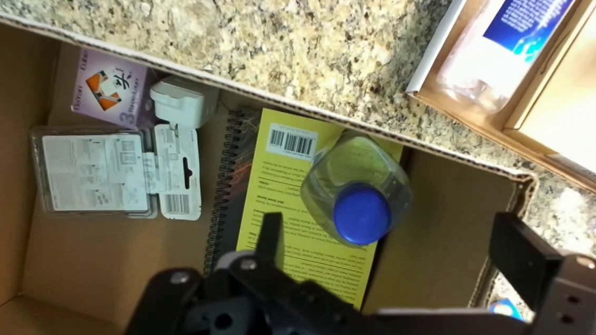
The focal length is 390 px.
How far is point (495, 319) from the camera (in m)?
0.094
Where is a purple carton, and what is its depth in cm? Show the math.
Location: (113, 89)
Endpoints: (76, 79), (149, 99)
Size in the image = sqrt((149 - 76)**2 + (99 - 79)**2) = 76 px
True size ~ 6.4 cm
Depth = focal length * true size / size in the image = 390 * 6.4 / 76 = 32.8 cm
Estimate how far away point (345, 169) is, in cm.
25.2
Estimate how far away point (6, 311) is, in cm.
42.7
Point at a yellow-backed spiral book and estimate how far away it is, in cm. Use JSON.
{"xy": [295, 222], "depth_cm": 38.5}
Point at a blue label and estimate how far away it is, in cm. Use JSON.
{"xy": [505, 52], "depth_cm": 31.9}
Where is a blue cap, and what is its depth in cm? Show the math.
Location: (361, 213)
Endpoints: (337, 195), (383, 235)
Size in the image = sqrt((383 - 337)**2 + (235 - 195)**2) = 61 px
True size ~ 3.1 cm
Depth = focal length * true size / size in the image = 390 * 3.1 / 61 = 19.8 cm
